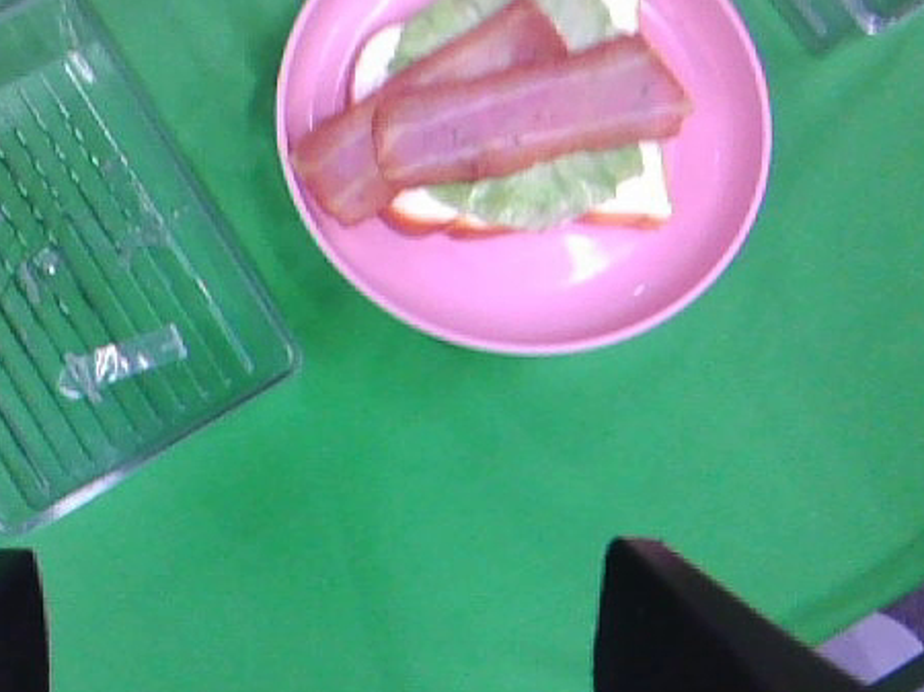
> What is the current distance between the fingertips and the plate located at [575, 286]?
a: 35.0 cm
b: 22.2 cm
a: 35.0 cm
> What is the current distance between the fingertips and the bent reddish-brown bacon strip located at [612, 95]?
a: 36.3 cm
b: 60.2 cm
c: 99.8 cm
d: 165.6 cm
a: 36.3 cm
